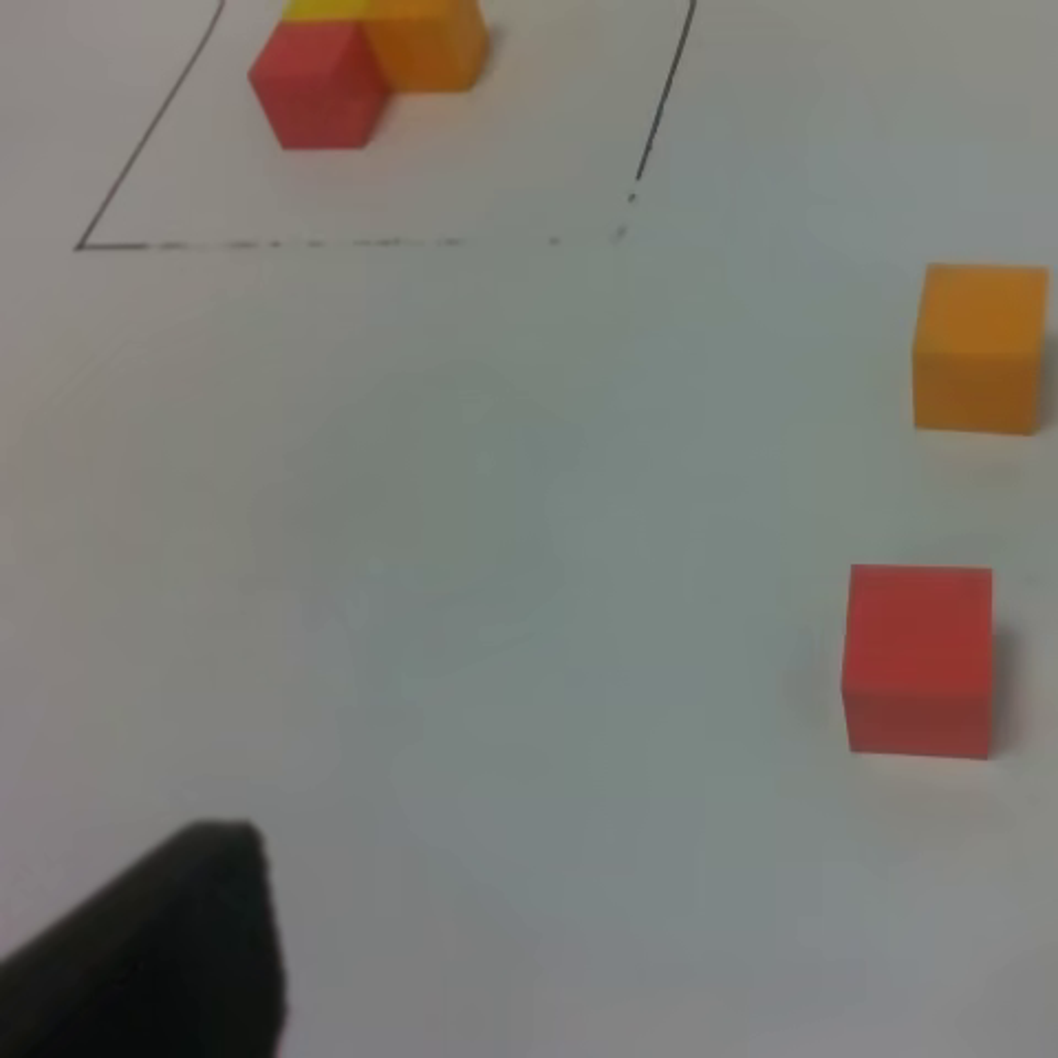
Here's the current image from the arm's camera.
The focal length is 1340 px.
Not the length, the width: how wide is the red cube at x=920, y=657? I'd say 4.0 centimeters.
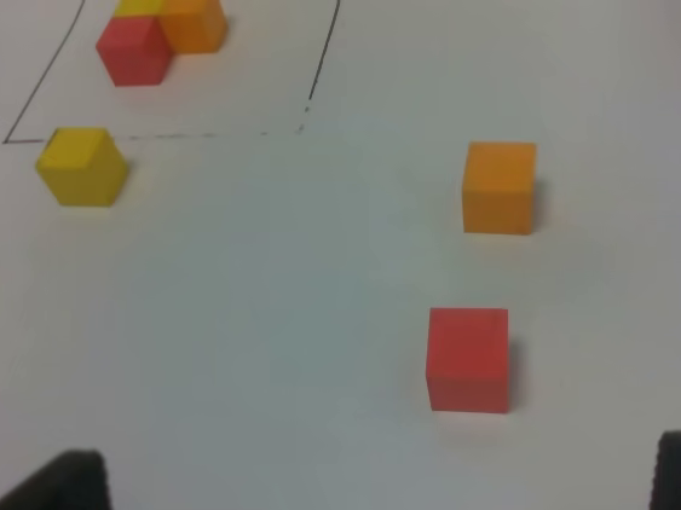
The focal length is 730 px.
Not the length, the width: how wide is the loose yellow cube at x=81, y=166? I'd say 6.1 centimeters.
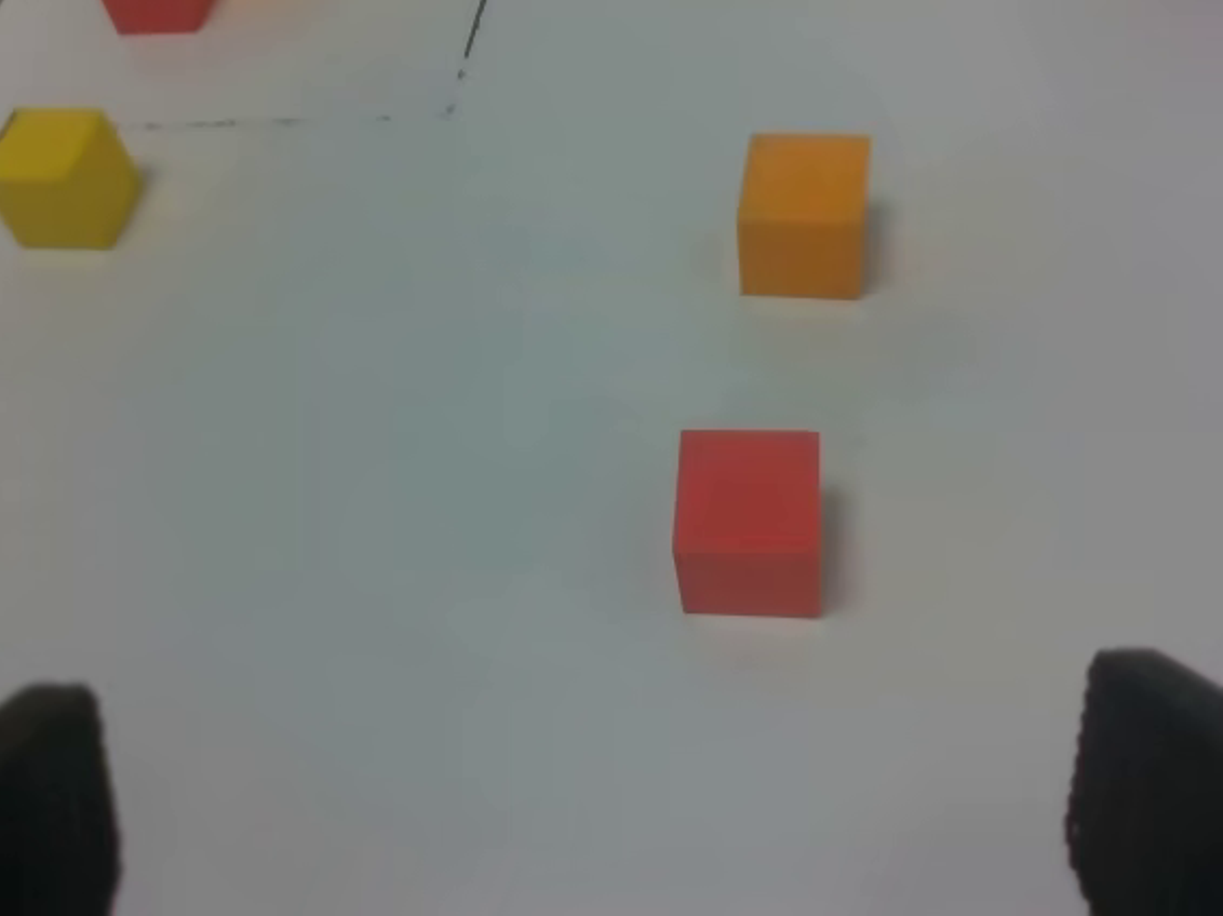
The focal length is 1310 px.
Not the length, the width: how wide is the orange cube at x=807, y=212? I'd say 4.1 centimeters.
